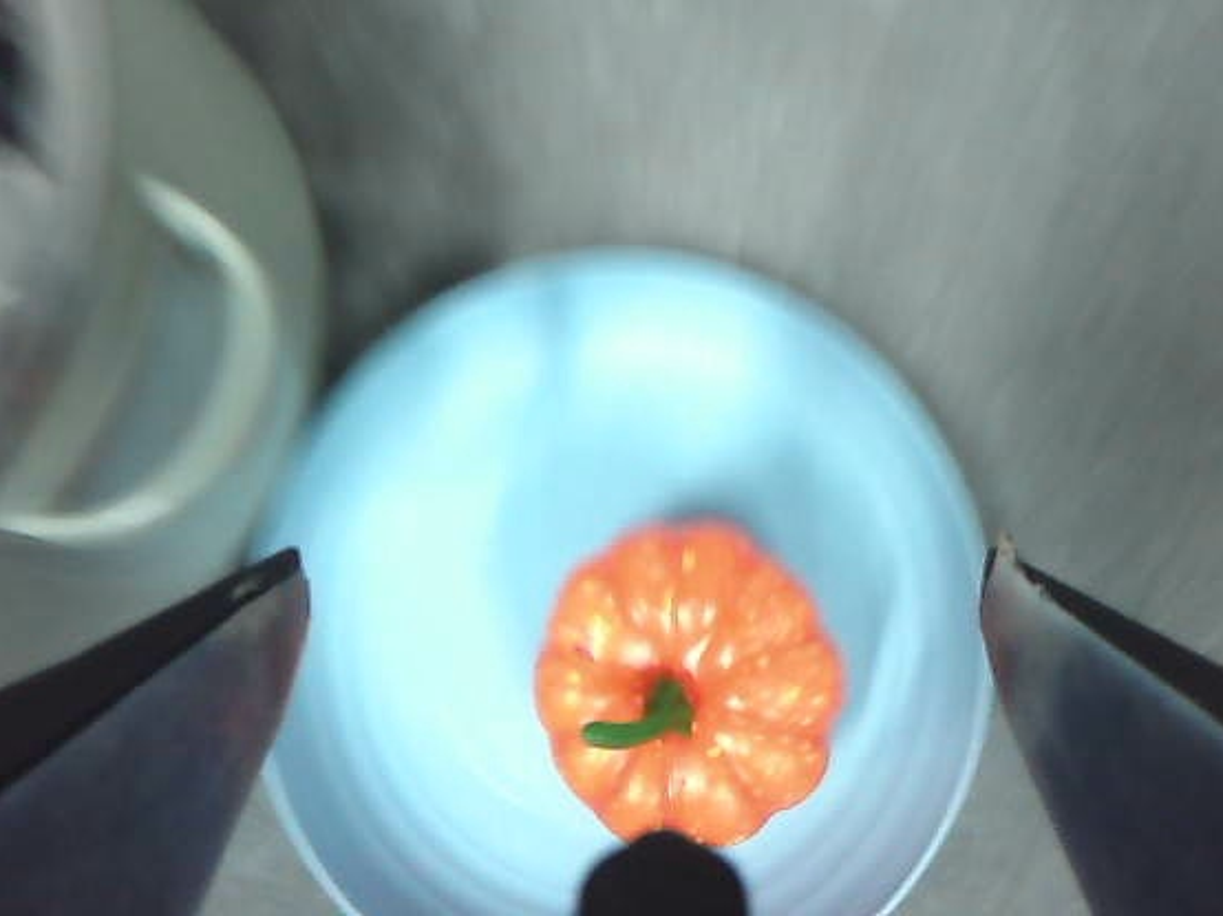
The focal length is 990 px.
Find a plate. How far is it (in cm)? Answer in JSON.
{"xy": [433, 588], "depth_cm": 29.4}
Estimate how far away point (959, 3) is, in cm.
32.9
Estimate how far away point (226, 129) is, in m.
0.23
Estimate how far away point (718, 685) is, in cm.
23.0
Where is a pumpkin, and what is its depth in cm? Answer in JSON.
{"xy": [685, 705], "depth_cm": 22.4}
